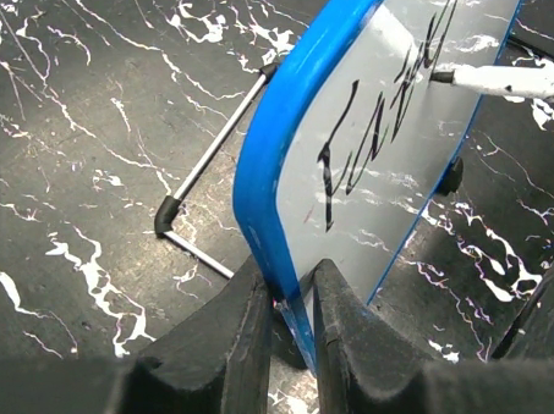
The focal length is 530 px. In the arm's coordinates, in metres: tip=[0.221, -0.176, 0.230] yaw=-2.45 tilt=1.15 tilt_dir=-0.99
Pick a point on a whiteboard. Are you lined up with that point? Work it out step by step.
Whiteboard: pixel (357, 130)
Spot straight below the gripper: (291, 265)
Error right in the picture: about 0.003 m
Error up in the picture: about 0.022 m
Picture right, in the arm's axes = (cos(yaw), sin(yaw)) = (cos(-2.45), sin(-2.45)) = (-0.770, -0.638)
Picture up, in the arm's axes = (-sin(yaw), cos(yaw)) = (0.638, -0.770)
Move = error right * picture right + error up * picture up = 0.003 * (-0.770, -0.638) + 0.022 * (0.638, -0.770) = (0.012, -0.019) m
Goal = tip + move = (0.221, -0.176) + (0.012, -0.019) = (0.233, -0.195) m
Length of the move = sqrt(0.012^2 + (-0.019)^2) = 0.022 m
Lined up (within 0.02 m)? 0.022 >= 0.02, so no
